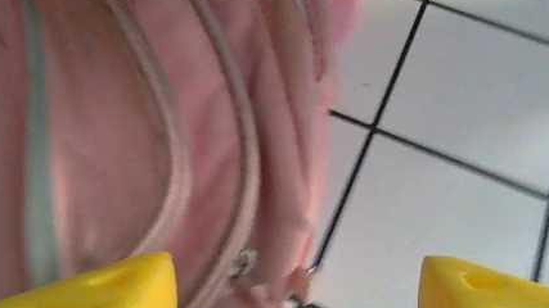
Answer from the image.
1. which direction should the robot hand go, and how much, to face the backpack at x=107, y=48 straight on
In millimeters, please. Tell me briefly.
72mm left and 2mm up, then it's aligned.
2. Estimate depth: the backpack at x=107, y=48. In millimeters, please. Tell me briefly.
Looks like 195mm.
